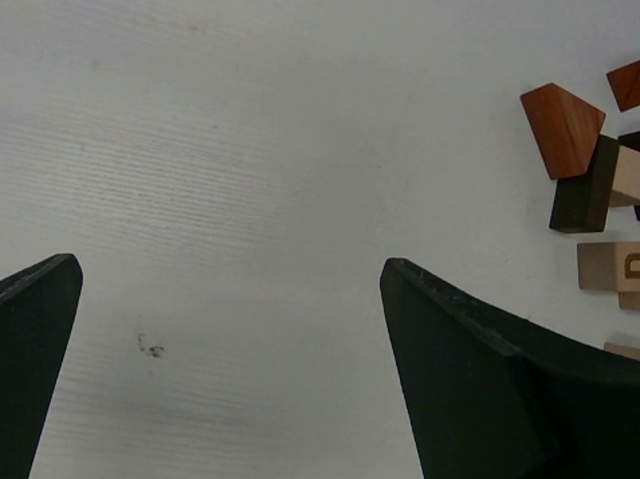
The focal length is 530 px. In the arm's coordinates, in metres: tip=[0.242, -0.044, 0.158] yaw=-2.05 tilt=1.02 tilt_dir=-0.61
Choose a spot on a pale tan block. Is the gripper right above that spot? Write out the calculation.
Pale tan block: pixel (620, 267)
Where the gripper would land: (186, 270)
Error right in the image ≈ 0.255 m
Error up in the image ≈ 0.002 m
Image right, in the arm's axes = (cos(yaw), sin(yaw)) = (cos(-2.05), sin(-2.05)) = (-0.461, -0.887)
Image up, in the arm's axes = (-sin(yaw), cos(yaw)) = (0.887, -0.461)
Move = error right × image right + error up × image up = 0.255 × (-0.461, -0.887) + 0.002 × (0.887, -0.461) = (-0.116, -0.227) m
New position = tip + move = (0.242, -0.044) + (-0.116, -0.227) = (0.126, -0.271) m
Distance to move = √((-0.116)² + (-0.227)²) = 0.255 m
Lined up (within 0.02 m)? 0.255 ≥ 0.02, so no
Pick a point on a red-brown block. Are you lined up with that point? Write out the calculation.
Red-brown block: pixel (566, 122)
Where the gripper would land: (186, 270)
Error right in the image ≈ 0.223 m
Error up in the image ≈ 0.089 m
Image right, in the arm's axes = (cos(yaw), sin(yaw)) = (cos(-2.05), sin(-2.05)) = (-0.461, -0.887)
Image up, in the arm's axes = (-sin(yaw), cos(yaw)) = (0.887, -0.461)
Move = error right × image right + error up × image up = 0.223 × (-0.461, -0.887) + 0.089 × (0.887, -0.461) = (-0.024, -0.239) m
New position = tip + move = (0.242, -0.044) + (-0.024, -0.239) = (0.218, -0.283) m
Distance to move = √((-0.024)² + (-0.239)²) = 0.240 m
Lined up (within 0.02 m)? 0.240 ≥ 0.02, so no
